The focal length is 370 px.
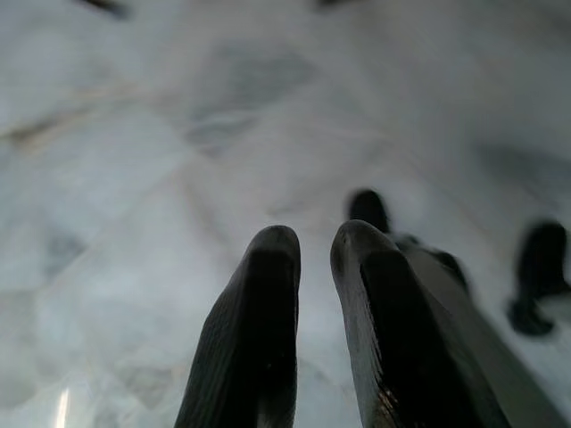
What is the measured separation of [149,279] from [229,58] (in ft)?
1.55

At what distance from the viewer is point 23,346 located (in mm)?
785

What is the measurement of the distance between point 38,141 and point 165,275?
0.40 metres

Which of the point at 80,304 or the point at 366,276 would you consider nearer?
the point at 366,276

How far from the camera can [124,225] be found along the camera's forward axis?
2.407 ft

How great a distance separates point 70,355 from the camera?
30.23 inches

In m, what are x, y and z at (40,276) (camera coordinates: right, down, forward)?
(-0.532, 0.135, 0.766)

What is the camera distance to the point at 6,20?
0.77 m

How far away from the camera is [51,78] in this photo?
29.72 inches

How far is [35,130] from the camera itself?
29.86 inches

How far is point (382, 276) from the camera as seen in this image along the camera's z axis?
0.223 ft

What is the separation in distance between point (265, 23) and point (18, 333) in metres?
0.84

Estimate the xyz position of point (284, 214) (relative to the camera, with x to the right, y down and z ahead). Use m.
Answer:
(-0.008, 0.001, 0.662)

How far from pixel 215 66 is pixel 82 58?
0.29 m

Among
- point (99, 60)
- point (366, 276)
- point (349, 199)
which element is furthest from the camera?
point (99, 60)

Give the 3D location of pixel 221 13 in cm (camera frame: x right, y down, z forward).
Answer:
(-13.3, -40.0, 71.2)

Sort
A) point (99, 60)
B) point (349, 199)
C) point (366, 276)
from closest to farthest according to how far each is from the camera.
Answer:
point (366, 276) → point (349, 199) → point (99, 60)

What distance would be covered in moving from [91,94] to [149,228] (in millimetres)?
307

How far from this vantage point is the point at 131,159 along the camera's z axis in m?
0.73

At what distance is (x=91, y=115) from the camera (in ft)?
2.44

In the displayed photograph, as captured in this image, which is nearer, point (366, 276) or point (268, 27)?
point (366, 276)

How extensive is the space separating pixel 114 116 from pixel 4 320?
20.21 inches
